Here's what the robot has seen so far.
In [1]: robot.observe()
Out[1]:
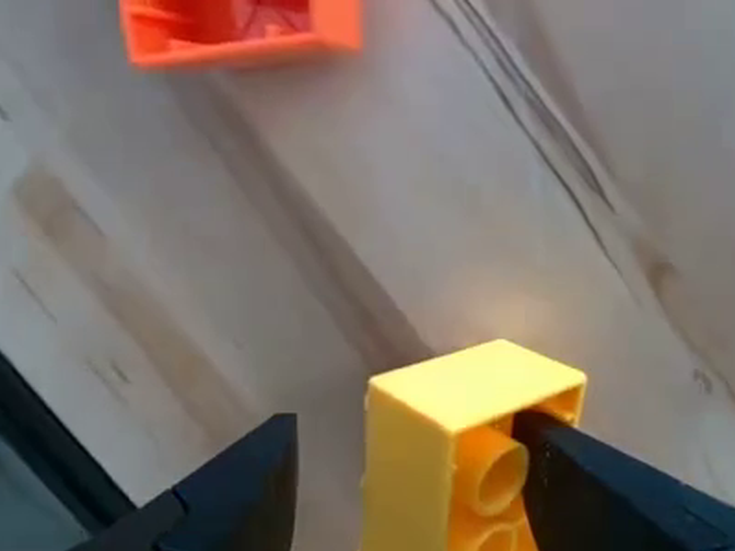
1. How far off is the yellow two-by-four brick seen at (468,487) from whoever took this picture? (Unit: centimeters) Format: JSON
{"value_cm": 9.0}
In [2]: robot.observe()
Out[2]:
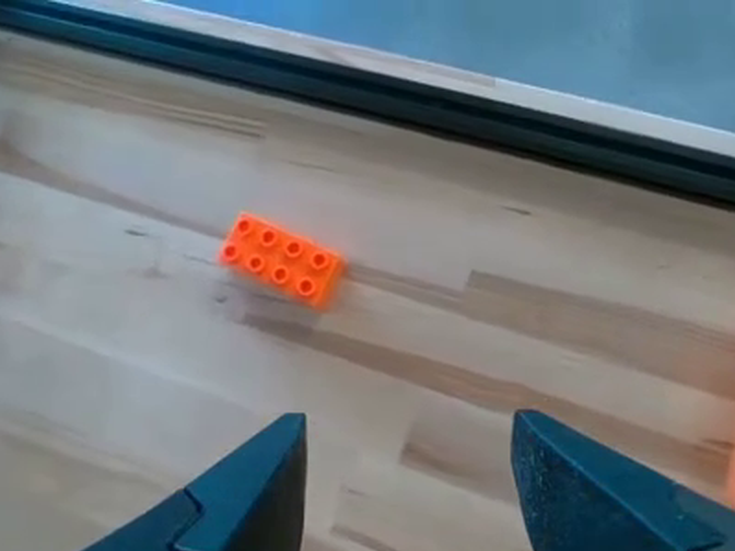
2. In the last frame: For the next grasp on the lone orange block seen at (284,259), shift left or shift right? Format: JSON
{"value": "left"}
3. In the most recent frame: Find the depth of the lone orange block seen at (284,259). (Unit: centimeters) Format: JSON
{"value_cm": 33.1}
